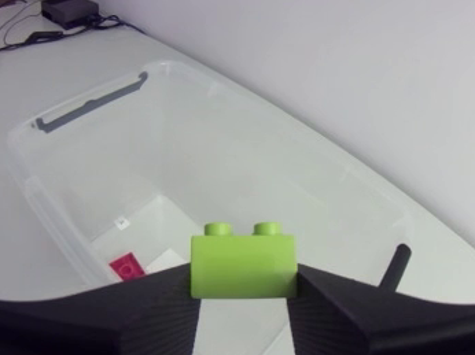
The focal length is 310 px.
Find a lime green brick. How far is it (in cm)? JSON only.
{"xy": [243, 261], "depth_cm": 8.7}
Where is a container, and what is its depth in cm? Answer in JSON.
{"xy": [83, 107], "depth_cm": 24.2}
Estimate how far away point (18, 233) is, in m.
0.313
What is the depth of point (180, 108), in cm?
30.6
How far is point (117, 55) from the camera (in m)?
0.631
